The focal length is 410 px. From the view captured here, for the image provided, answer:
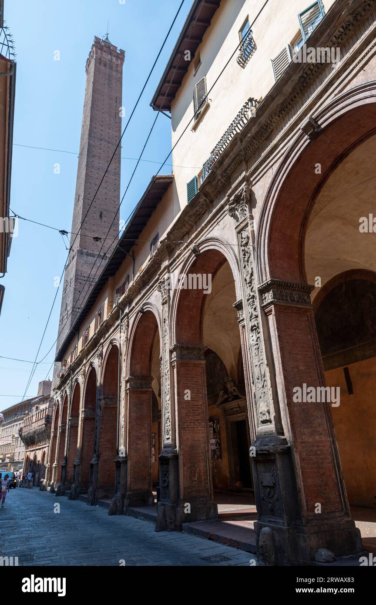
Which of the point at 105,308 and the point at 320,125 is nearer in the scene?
the point at 320,125

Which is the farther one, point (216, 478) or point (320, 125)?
point (216, 478)

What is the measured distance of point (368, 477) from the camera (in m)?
9.58

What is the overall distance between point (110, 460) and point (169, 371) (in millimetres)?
7786

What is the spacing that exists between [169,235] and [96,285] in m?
9.44

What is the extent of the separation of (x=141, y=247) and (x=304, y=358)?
9384 millimetres

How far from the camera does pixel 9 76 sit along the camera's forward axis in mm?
7520

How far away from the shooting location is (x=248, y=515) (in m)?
9.06

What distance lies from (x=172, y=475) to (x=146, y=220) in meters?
8.56

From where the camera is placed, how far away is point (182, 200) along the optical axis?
37.4 feet

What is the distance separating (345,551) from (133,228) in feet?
38.2

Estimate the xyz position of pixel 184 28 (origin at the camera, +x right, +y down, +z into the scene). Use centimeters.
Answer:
(-10, -750, 1120)

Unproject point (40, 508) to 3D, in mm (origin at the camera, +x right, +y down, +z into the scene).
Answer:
(-5757, 8053, 15977)

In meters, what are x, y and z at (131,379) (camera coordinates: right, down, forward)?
(-1.86, 2.53, 13.47)

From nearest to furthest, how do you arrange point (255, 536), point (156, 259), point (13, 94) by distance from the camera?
point (255, 536) → point (13, 94) → point (156, 259)

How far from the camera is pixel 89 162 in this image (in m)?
35.0

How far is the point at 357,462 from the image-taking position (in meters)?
9.93

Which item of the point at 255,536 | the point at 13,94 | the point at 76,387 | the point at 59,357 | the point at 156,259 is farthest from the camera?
the point at 59,357

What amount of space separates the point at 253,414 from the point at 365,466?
15.9 ft

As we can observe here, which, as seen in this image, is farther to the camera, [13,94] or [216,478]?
[216,478]

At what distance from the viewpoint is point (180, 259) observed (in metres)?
10.5

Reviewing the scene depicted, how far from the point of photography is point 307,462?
226 inches

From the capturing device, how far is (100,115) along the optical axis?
37531 mm
